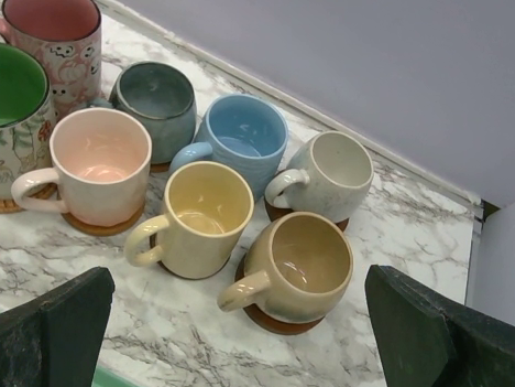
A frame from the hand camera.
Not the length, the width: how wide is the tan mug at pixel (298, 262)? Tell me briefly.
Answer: The tan mug at pixel (298, 262): about 9.4 cm.
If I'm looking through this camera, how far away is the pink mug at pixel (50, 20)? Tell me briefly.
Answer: Around 43.8 cm.
